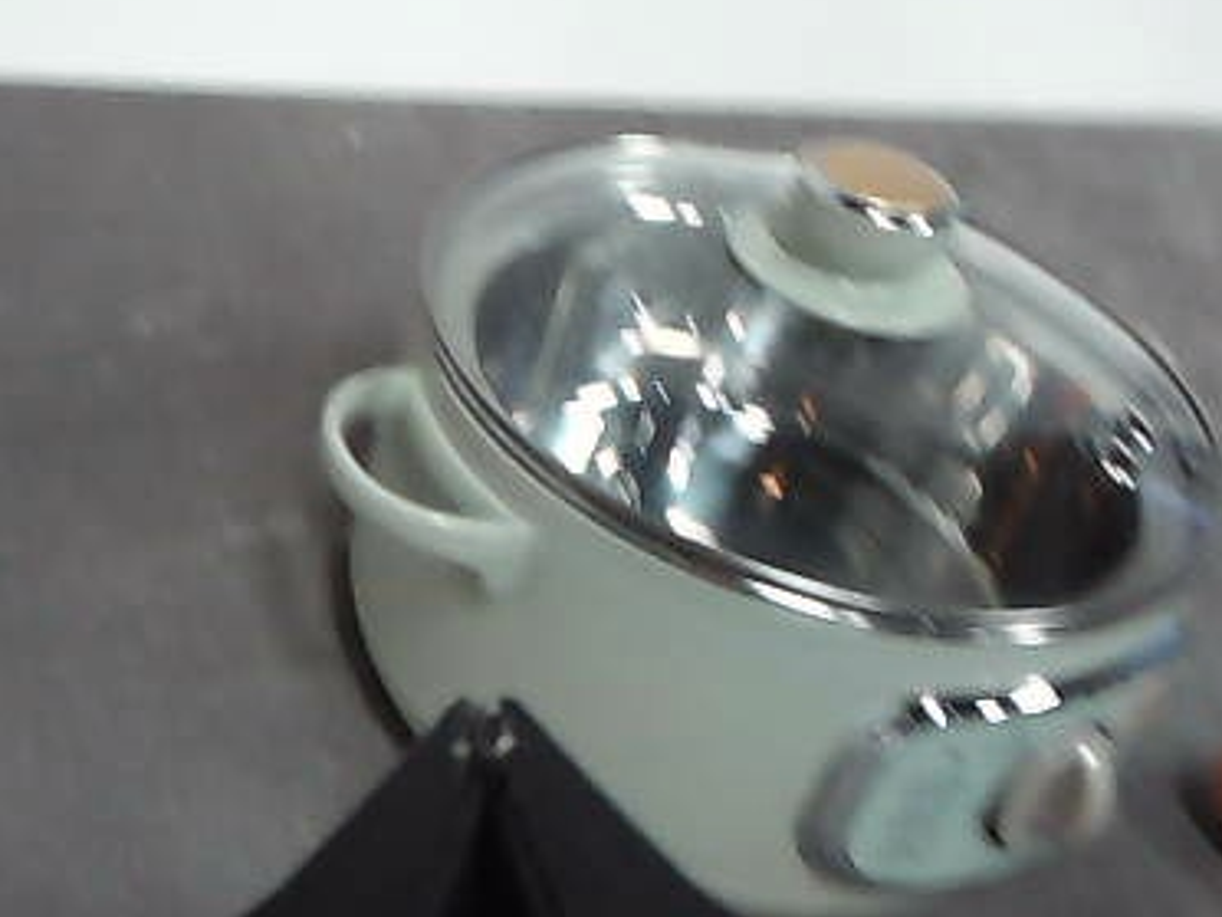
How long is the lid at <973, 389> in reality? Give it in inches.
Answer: 9.2in.
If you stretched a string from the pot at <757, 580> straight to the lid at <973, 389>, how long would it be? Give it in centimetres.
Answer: 20.4cm.
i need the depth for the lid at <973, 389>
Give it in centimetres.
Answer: 51.3cm.
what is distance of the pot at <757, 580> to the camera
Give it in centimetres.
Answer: 34.6cm.
